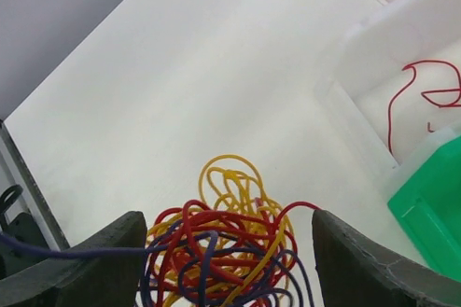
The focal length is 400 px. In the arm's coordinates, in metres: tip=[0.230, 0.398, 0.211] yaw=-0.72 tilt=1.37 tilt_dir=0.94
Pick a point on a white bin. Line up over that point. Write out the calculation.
White bin: at (455, 20)
Spot straight below the gripper: (327, 300)
Gap right in the image: about 0.136 m
Gap up in the image: about 0.211 m
Image right, in the arm's axes = (cos(yaw), sin(yaw)) = (cos(-0.72), sin(-0.72)) = (0.752, -0.659)
Image up, in the arm's axes = (-sin(yaw), cos(yaw)) = (0.659, 0.752)
Move = gap right * image right + gap up * image up = 0.136 * (0.752, -0.659) + 0.211 * (0.659, 0.752) = (0.241, 0.069) m
New position = tip + move = (0.230, 0.398) + (0.241, 0.069) = (0.471, 0.467) m
Length of the move = sqrt(0.241^2 + 0.069^2) = 0.251 m
Lined up already (within 0.02 m)? 0.251 >= 0.02, so no
